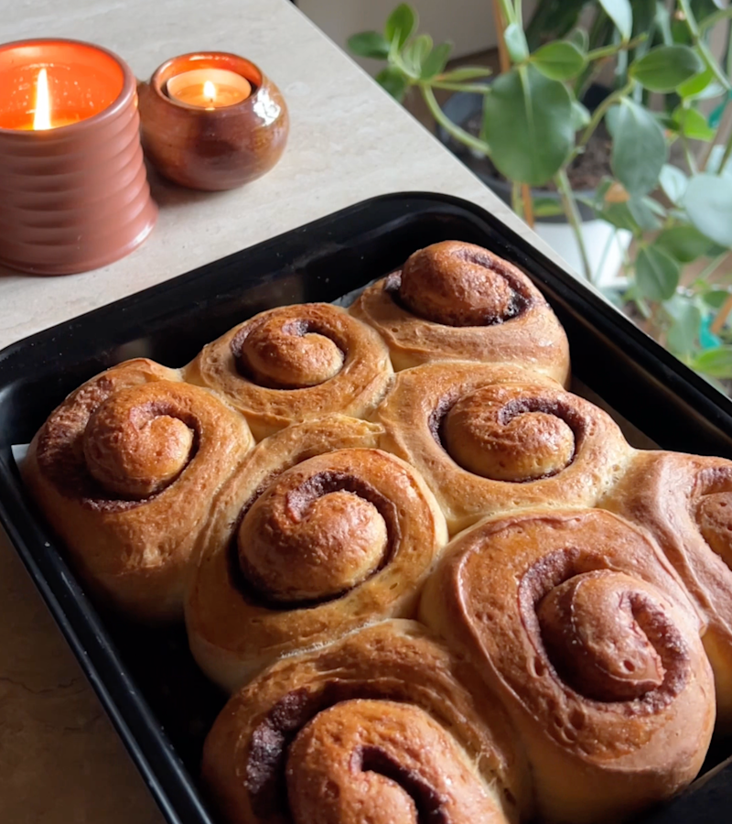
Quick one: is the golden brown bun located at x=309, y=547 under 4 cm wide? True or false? false
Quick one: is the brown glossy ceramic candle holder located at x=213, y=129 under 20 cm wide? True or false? true
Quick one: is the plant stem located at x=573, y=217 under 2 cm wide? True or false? true
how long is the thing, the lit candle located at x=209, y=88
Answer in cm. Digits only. 4.6
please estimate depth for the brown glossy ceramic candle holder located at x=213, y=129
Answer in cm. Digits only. 70.1
